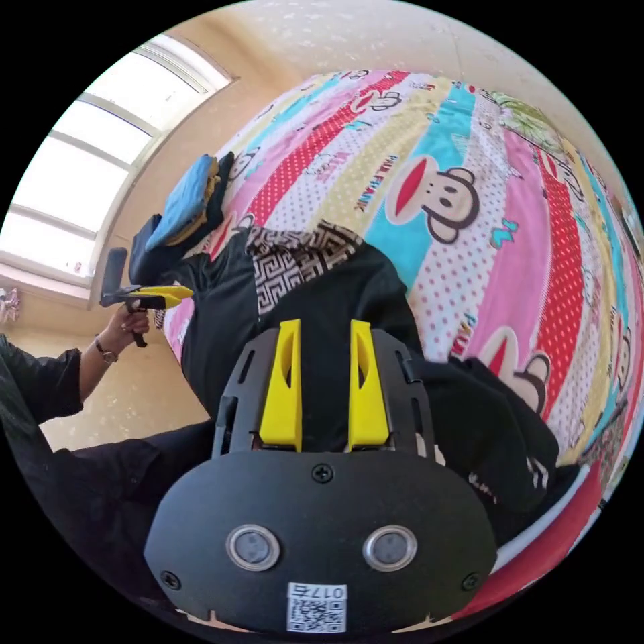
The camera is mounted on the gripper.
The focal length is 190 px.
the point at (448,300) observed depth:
12.0 inches
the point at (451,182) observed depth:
12.0 inches
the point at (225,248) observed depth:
21.2 inches
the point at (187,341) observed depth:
20.8 inches
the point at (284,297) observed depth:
15.6 inches
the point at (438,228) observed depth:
12.5 inches
